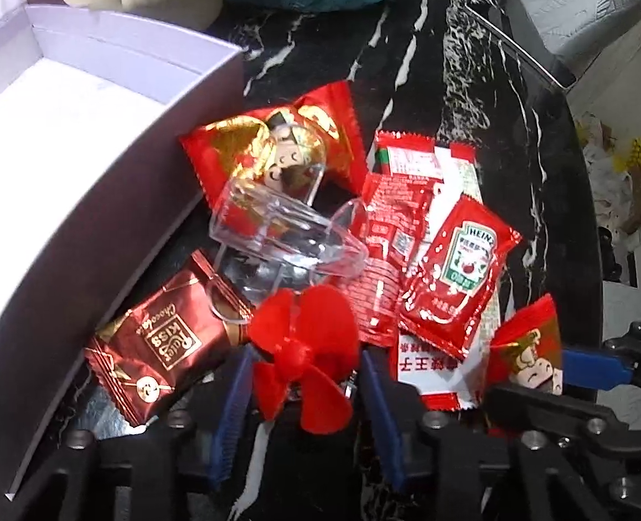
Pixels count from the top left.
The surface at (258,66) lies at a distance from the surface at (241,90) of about 80 mm.
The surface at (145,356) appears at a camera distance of 110 mm.
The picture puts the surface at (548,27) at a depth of 330 mm.
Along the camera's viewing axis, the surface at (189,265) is 128 mm out.
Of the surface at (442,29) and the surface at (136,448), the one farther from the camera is the surface at (442,29).
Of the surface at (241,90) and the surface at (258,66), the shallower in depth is the surface at (241,90).
